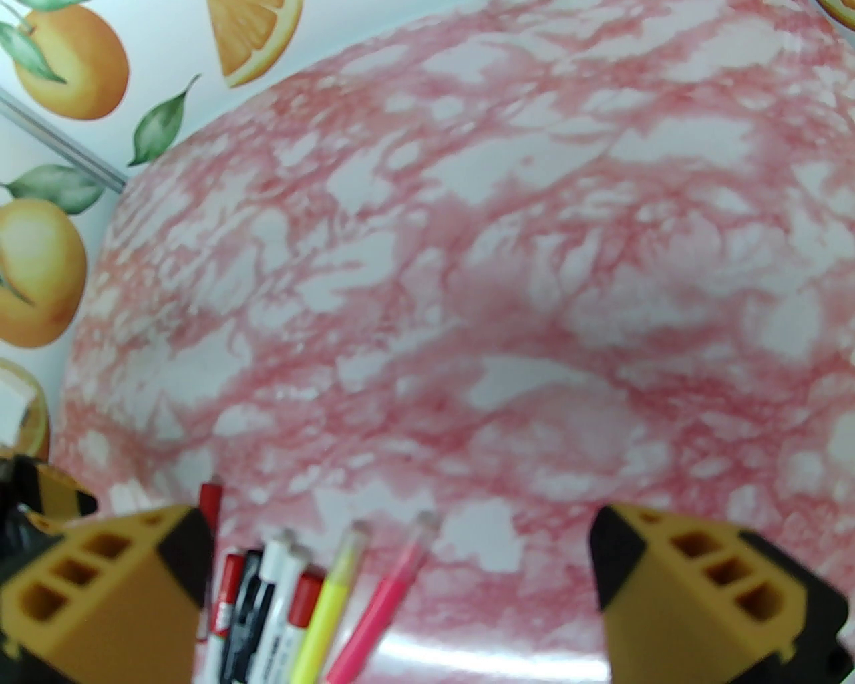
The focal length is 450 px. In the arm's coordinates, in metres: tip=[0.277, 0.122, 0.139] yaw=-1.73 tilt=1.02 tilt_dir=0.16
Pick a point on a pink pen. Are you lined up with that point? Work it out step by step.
Pink pen: pixel (393, 588)
Where the gripper would land if lowered vertically: (535, 528)
Error right in the picture ≈ -0.076 m
Error up in the picture ≈ -0.030 m
Picture right, in the arm's axes = (cos(yaw), sin(yaw)) = (cos(-1.73), sin(-1.73)) = (-0.159, -0.987)
Picture up, in the arm's axes = (-sin(yaw), cos(yaw)) = (0.987, -0.159)
Move = error right × picture right + error up × picture up = -0.076 × (-0.159, -0.987) + (-0.030) × (0.987, -0.159) = (-0.018, 0.080) m
Goal = tip + move = (0.277, 0.122) + (-0.018, 0.080) = (0.259, 0.202) m
Distance to move = √((-0.018)² + 0.080²) = 0.082 m
Lined up (within 0.02 m)? 0.082 ≥ 0.02, so no
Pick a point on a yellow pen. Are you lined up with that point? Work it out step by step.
Yellow pen: pixel (339, 582)
Where the gripper would land if lowered vertically: (535, 528)
Error right in the picture ≈ -0.113 m
Error up in the picture ≈ -0.030 m
Picture right, in the arm's axes = (cos(yaw), sin(yaw)) = (cos(-1.73), sin(-1.73)) = (-0.159, -0.987)
Picture up, in the arm's axes = (-sin(yaw), cos(yaw)) = (0.987, -0.159)
Move = error right × picture right + error up × picture up = -0.113 × (-0.159, -0.987) + (-0.030) × (0.987, -0.159) = (-0.012, 0.116) m
Goal = tip + move = (0.277, 0.122) + (-0.012, 0.116) = (0.265, 0.238) m
Distance to move = √((-0.012)² + 0.116²) = 0.117 m
Lined up (within 0.02 m)? 0.117 ≥ 0.02, so no
